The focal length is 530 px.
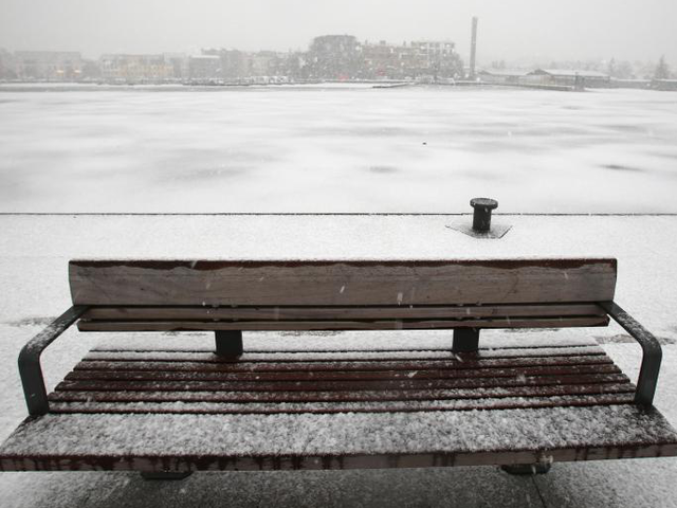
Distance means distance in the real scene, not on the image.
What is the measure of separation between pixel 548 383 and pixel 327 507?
118 centimetres

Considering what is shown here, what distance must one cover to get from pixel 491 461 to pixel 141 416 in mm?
1479

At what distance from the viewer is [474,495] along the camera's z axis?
2.53m

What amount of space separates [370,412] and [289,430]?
1.21 ft

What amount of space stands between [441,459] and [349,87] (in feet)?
195

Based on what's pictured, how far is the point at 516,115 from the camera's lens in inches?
857

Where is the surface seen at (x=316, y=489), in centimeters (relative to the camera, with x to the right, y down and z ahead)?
(-11, 114, 257)

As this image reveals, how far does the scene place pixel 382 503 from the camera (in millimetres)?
2490

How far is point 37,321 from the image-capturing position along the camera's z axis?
13.7 feet

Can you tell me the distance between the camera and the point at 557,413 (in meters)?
2.31

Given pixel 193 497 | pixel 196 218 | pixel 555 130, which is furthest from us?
pixel 555 130

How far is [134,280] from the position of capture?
2514 mm

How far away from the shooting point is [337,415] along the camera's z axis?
2.30 meters

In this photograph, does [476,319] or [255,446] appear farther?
[476,319]

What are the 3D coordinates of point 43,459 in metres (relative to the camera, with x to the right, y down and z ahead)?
(-1.15, 0.80, 2.05)

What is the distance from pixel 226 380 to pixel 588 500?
1807 millimetres

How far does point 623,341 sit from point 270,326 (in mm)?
2826

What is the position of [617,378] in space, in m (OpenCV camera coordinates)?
(1.33, 0.59, 2.54)

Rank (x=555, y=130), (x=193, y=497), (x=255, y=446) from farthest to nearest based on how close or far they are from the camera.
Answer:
1. (x=555, y=130)
2. (x=193, y=497)
3. (x=255, y=446)

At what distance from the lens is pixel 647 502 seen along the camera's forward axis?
2497 millimetres

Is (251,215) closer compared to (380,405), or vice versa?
(380,405)

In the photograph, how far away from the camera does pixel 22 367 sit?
2210 millimetres
